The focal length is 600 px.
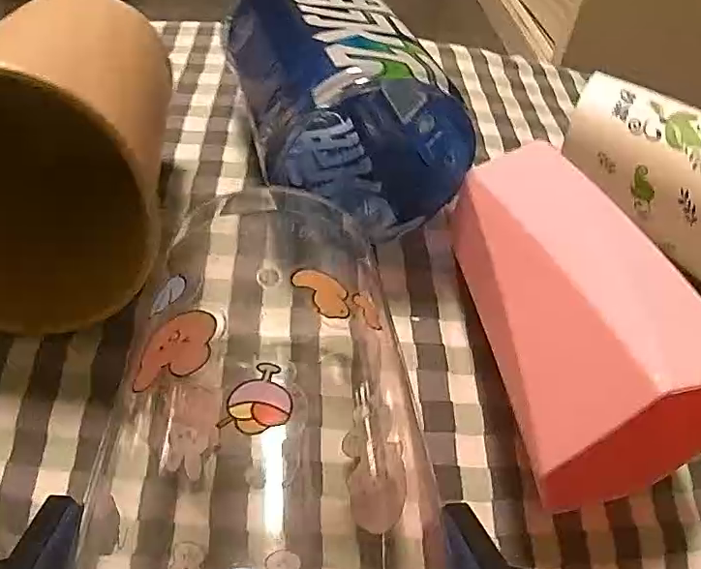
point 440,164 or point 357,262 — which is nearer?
point 357,262

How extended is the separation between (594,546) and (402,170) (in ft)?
0.41

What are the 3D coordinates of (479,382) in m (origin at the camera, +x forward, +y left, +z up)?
(0.179, -0.040, -0.029)

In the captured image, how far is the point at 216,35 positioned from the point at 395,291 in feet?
0.63

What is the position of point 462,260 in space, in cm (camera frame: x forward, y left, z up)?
(18.9, -3.6, 0.8)

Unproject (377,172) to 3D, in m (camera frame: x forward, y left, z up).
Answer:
(0.178, -0.008, 0.034)

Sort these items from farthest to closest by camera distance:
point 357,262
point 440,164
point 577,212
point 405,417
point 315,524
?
point 440,164 > point 577,212 > point 357,262 > point 405,417 > point 315,524

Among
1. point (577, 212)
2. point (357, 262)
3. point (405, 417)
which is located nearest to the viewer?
point (405, 417)

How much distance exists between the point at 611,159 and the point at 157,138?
0.551 feet

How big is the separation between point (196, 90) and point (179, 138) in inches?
1.57

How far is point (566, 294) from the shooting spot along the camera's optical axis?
139 mm

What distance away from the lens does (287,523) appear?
75 millimetres

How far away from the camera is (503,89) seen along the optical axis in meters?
0.31

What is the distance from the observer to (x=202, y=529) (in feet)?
0.24

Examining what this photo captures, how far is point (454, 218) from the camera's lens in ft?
0.64

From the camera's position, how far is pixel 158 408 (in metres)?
0.09

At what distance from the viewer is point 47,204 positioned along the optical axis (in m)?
0.19

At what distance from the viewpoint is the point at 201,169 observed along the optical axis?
223mm

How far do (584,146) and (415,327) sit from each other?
4.24 inches

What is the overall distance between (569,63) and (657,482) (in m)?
1.21

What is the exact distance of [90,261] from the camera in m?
0.17

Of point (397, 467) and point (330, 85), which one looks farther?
point (330, 85)

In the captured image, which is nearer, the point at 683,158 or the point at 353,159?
the point at 353,159
